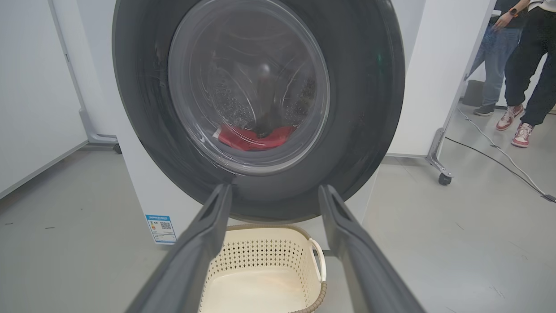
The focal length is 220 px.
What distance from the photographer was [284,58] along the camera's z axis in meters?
0.435

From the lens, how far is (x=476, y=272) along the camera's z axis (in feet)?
1.984

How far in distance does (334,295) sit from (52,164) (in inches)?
50.72

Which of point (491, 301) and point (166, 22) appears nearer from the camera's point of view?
point (166, 22)

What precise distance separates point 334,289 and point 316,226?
16.9 centimetres

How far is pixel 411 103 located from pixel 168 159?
3.505ft

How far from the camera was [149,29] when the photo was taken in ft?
1.241

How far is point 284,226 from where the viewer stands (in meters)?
0.550

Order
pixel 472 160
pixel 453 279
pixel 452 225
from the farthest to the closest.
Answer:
pixel 472 160 > pixel 452 225 > pixel 453 279

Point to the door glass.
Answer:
(248, 77)

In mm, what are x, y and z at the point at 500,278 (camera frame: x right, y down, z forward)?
(655, 356, 587)

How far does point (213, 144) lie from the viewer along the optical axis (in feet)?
1.607

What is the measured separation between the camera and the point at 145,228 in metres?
0.718

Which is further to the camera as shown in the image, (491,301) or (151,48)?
(491,301)

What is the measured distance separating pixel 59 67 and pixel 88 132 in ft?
1.093

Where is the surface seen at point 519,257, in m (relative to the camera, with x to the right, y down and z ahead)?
(0.796, 0.329, 0.657)

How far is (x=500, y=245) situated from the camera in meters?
0.704

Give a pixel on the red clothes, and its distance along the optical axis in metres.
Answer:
(254, 137), 0.514 metres

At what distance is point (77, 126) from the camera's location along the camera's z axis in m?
1.080
